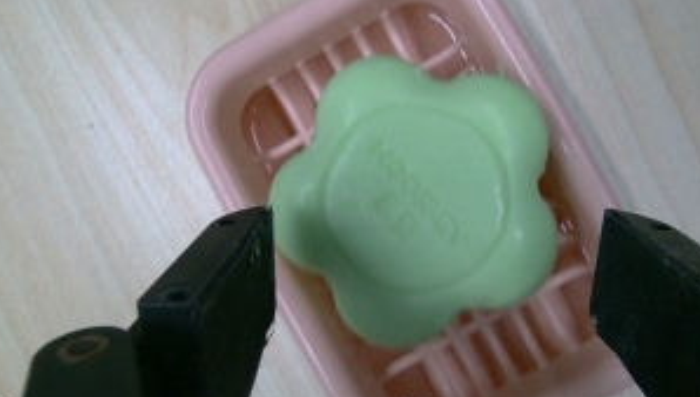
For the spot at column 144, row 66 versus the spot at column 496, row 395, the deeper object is the spot at column 144, row 66.
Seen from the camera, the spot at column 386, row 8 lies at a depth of 13cm.
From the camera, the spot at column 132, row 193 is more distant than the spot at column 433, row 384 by 3cm.
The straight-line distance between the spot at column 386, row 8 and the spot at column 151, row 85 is 8cm.
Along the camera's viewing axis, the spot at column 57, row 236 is 17cm out.
